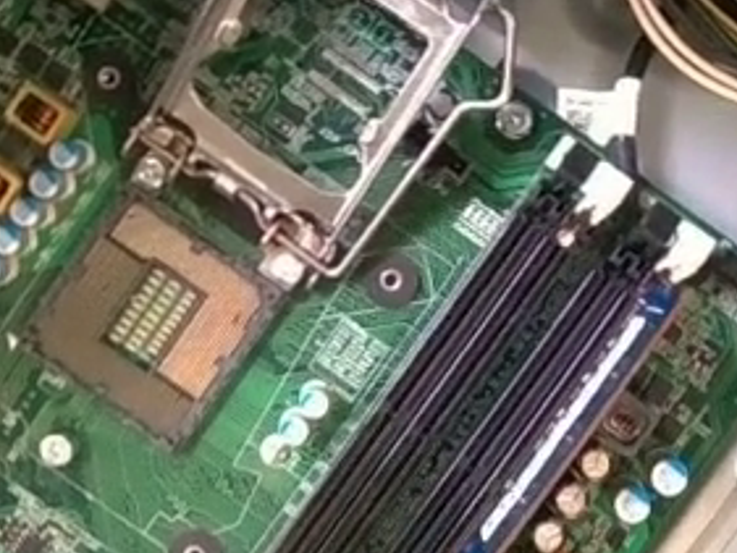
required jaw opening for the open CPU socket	40 mm
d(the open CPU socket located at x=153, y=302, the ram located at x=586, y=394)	94 mm
